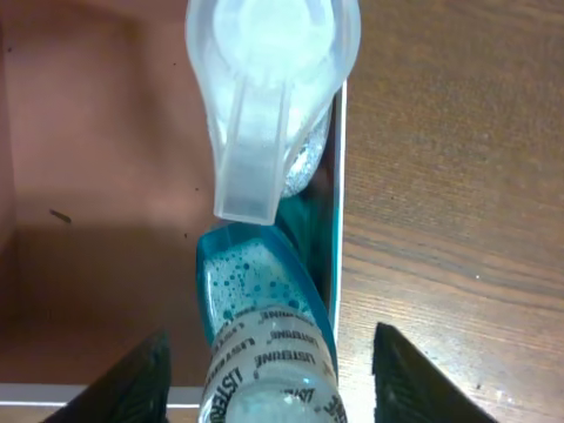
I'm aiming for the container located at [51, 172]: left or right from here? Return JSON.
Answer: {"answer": "left"}
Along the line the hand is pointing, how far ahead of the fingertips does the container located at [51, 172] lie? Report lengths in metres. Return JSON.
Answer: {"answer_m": 0.158}
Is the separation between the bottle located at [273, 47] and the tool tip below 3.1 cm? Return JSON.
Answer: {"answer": false}
